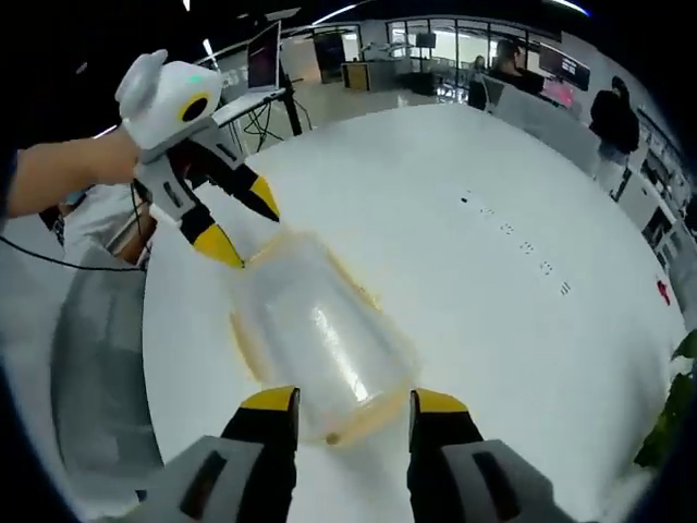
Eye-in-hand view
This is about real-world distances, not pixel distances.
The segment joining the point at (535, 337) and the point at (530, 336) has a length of 0.3 in.
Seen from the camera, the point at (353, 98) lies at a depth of 117.1 in.
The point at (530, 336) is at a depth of 7.5 in.
